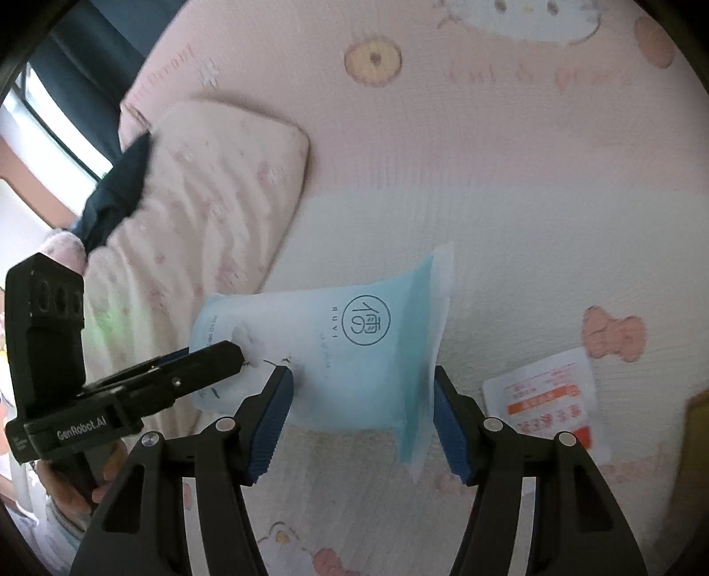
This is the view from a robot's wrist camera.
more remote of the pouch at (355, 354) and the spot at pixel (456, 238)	spot at pixel (456, 238)
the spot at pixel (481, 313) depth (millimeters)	147
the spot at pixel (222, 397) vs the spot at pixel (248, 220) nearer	spot at pixel (222, 397)
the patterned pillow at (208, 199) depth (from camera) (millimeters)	267
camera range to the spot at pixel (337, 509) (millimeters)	136
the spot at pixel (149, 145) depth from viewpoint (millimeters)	263
